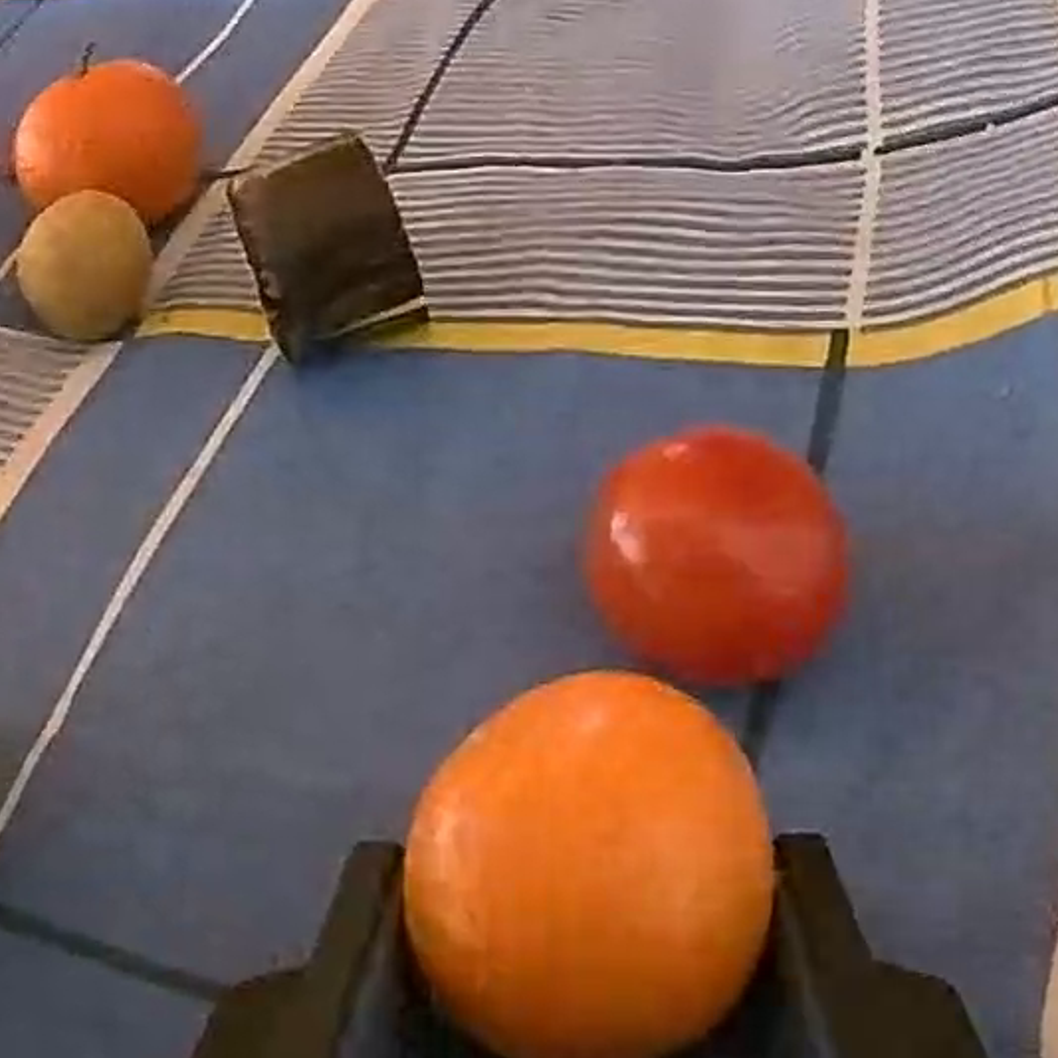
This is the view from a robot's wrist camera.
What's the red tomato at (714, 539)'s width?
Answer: Around 2.9 centimetres.
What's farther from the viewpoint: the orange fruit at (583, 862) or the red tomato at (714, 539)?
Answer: The red tomato.
